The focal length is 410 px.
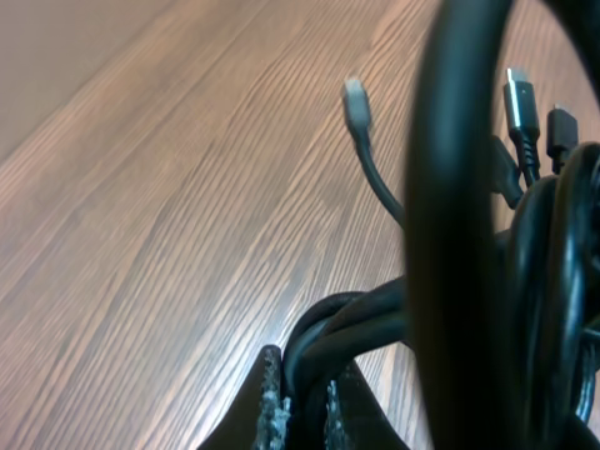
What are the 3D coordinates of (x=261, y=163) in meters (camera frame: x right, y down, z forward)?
(-0.044, -0.073, 0.484)

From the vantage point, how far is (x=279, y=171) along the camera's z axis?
47.3 cm

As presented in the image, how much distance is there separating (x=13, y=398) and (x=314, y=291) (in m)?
0.283

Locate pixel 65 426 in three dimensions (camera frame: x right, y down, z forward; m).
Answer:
(-0.197, 0.170, 0.348)

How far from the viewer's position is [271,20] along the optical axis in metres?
0.651

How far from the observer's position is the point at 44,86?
568 mm

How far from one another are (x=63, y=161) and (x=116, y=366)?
29.5 cm

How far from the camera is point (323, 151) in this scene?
48.2 centimetres

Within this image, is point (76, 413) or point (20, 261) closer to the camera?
point (76, 413)

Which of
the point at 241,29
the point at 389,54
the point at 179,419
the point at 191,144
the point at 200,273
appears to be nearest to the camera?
the point at 179,419

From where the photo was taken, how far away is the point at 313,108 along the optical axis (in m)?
0.526

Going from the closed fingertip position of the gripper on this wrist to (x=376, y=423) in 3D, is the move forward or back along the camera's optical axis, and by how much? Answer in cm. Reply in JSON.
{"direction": "back", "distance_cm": 3.4}

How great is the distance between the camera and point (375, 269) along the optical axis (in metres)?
0.391

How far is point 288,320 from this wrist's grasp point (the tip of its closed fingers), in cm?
28.5

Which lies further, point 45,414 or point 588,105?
point 588,105

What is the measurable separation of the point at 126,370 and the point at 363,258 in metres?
0.240

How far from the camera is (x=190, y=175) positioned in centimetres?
48.8

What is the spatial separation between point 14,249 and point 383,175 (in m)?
0.418

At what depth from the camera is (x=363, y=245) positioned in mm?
407

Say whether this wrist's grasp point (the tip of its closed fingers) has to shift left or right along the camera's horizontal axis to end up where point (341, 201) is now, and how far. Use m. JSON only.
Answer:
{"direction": "right", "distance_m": 0.043}

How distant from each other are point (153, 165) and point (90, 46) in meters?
0.256

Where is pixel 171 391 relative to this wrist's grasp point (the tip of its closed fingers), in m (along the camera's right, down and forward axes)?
(-0.113, 0.110, 0.257)

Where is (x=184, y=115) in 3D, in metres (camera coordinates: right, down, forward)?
(-0.154, -0.146, 0.548)

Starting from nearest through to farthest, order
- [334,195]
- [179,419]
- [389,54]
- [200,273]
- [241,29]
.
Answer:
[179,419], [200,273], [334,195], [389,54], [241,29]

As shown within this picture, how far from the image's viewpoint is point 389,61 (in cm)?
56.0

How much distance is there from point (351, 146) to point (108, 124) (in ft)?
1.093

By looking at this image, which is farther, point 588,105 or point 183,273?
point 588,105
